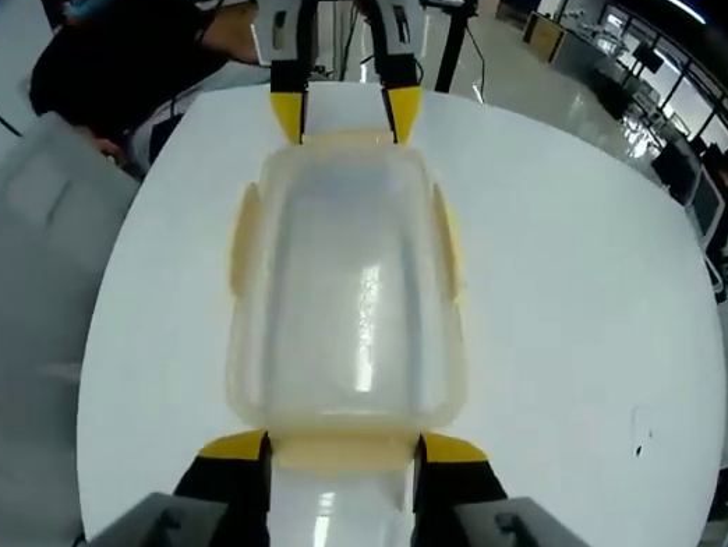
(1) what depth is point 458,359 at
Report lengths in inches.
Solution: ~8.2 in
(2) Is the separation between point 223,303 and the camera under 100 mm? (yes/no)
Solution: No
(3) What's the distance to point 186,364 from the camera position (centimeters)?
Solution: ~18.7 cm
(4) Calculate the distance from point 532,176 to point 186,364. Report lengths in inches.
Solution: ~16.5 in
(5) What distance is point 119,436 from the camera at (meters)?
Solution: ~0.150 m
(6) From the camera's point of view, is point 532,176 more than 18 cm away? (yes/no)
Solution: Yes
